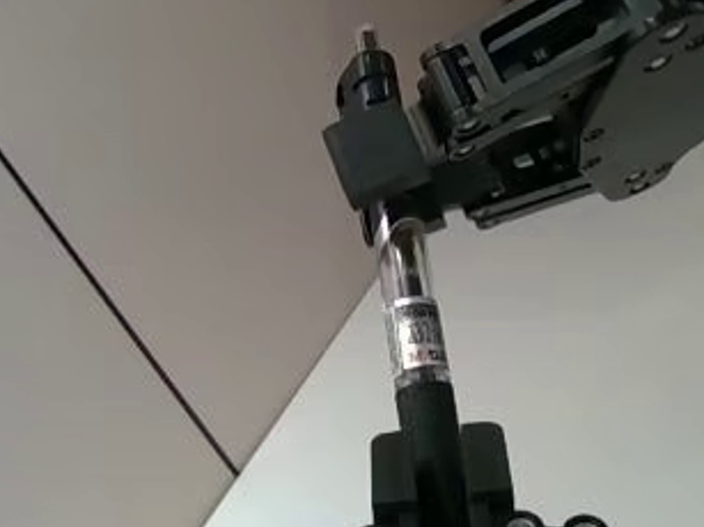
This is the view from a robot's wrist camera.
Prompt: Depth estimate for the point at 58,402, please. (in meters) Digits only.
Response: 0.528

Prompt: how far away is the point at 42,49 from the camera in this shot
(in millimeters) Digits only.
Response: 530

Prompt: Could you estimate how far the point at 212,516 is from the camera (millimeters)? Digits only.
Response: 598

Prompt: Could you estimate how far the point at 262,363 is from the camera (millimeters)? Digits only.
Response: 644

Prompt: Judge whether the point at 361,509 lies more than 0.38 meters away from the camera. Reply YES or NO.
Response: YES

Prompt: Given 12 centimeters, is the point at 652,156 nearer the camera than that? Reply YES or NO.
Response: NO

